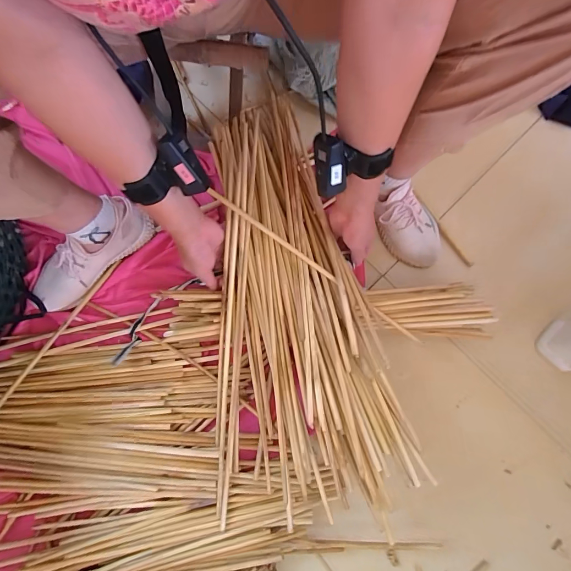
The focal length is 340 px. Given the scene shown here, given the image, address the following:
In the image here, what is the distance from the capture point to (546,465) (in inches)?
22.06

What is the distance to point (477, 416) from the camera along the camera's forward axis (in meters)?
0.582

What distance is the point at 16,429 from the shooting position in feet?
1.734

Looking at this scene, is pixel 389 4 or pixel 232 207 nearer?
pixel 389 4

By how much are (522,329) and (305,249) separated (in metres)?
0.423

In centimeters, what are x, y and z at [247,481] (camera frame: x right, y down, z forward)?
(-5.8, 30.4, 52.8)

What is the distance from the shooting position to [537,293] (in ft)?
2.049

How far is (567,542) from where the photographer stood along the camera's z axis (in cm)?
53.8

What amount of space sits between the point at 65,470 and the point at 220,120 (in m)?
0.671

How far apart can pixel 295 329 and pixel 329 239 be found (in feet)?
0.506

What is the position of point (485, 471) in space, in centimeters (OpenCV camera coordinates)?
(33.2, 30.9, 56.5)

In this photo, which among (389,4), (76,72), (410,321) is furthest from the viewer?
(410,321)

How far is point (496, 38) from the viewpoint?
0.943 ft

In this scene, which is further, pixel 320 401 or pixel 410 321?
pixel 410 321

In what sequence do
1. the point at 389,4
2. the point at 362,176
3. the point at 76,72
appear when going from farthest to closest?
the point at 362,176 → the point at 76,72 → the point at 389,4

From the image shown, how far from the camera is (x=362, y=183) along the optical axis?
41.5 centimetres

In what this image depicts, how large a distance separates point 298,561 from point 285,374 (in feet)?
1.029

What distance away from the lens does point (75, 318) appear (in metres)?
0.575

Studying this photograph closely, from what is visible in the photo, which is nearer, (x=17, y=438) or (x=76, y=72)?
(x=76, y=72)

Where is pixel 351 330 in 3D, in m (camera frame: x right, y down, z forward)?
(0.095, 0.065, 0.486)

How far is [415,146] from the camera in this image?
44.2cm

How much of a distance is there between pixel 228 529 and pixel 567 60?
2.228 feet

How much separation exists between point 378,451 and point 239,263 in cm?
32.7
